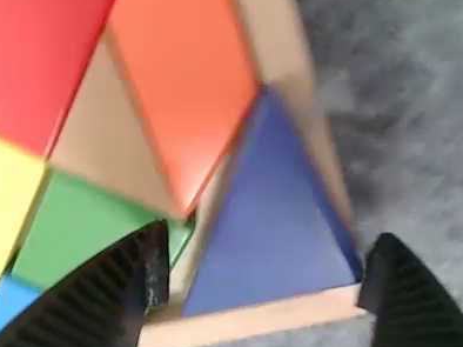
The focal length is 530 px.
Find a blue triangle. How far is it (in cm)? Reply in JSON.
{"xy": [279, 242], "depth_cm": 12.4}
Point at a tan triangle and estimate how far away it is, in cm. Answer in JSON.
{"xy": [103, 148], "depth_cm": 12.3}
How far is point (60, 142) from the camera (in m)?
0.123
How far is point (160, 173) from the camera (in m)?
0.124
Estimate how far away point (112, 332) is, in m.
0.095
